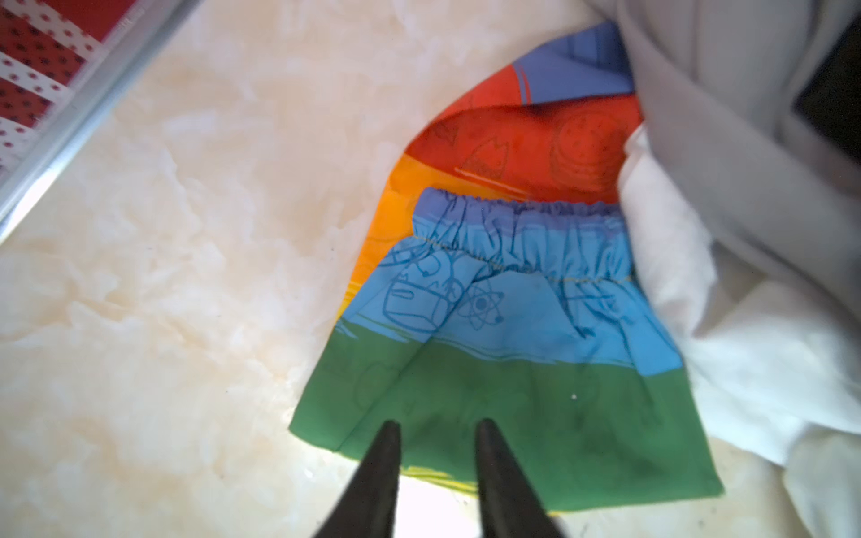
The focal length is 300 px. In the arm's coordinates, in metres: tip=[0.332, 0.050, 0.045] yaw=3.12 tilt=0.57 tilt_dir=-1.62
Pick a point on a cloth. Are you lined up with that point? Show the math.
Cloth: at (467, 335)
Going straight down, the gripper lands at: (432, 416)
Gap right in the picture ≈ 0.013 m
Gap up in the picture ≈ 0.028 m
Picture right, in the arm's axes = (cos(yaw), sin(yaw)) = (cos(3.12), sin(3.12)) = (-1.000, 0.022)
Picture up, in the arm's axes = (-sin(yaw), cos(yaw)) = (-0.022, -1.000)
Move = gap right · picture right + gap up · picture up = 0.013 · (-1.000, 0.022) + 0.028 · (-0.022, -1.000) = (-0.014, -0.028) m
Goal = tip + move = (0.332, 0.050) + (-0.014, -0.028) = (0.318, 0.022) m
Length of the move = √((-0.014)² + (-0.028)²) = 0.031 m
Lined up (within 0.02 m)? 0.031 ≥ 0.02, so no
